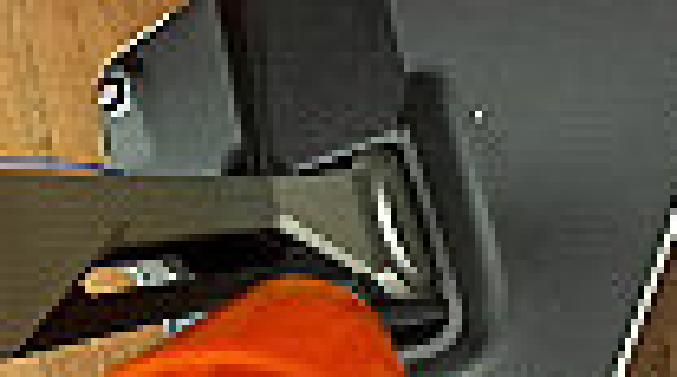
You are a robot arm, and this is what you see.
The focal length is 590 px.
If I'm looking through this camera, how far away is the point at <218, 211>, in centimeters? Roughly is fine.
The point at <218, 211> appears at a camera distance of 33 cm.
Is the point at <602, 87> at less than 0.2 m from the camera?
No.
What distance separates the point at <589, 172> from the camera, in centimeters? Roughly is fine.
Measured from the camera, the point at <589, 172> is 42 cm away.
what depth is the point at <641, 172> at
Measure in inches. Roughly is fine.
Relative to the camera, the point at <641, 172> sits at a depth of 16 in.
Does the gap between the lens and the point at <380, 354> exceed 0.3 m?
No.
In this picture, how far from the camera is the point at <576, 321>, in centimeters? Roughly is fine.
The range from the camera to the point at <576, 321> is 42 cm.
